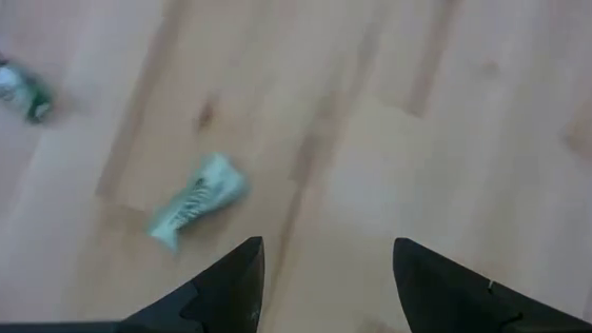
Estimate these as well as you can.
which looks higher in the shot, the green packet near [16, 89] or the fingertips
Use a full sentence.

The green packet near [16, 89] is higher in the shot.

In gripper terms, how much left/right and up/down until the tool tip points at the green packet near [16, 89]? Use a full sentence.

For a straight-on approach to the green packet near [16, 89], shift the end effector 19.6 cm to the left and 4.4 cm up.

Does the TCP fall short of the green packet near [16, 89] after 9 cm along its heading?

Yes.

